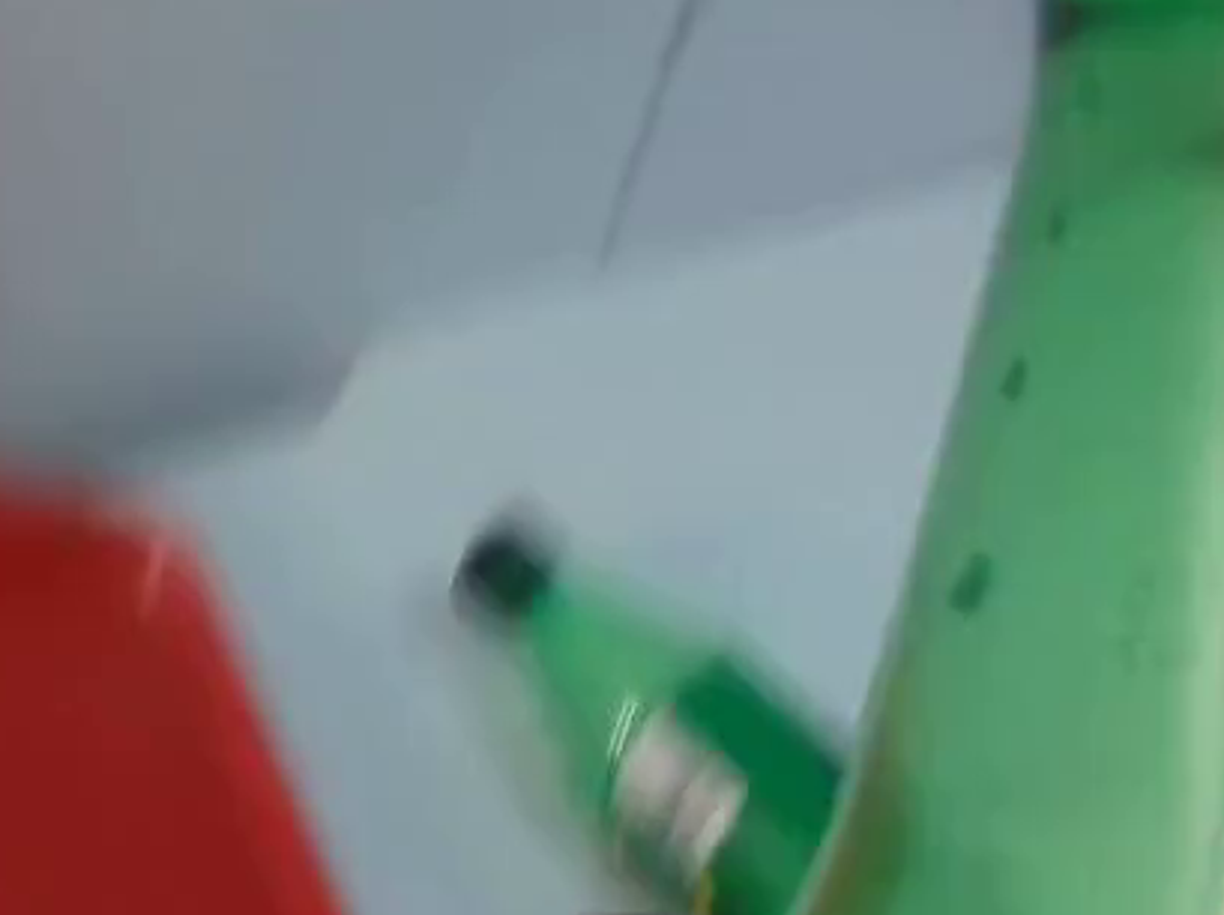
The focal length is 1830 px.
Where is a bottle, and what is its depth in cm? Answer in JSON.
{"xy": [692, 758], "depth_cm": 49.0}
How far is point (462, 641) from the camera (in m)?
0.573
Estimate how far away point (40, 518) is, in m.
0.551
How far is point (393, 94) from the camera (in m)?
0.603
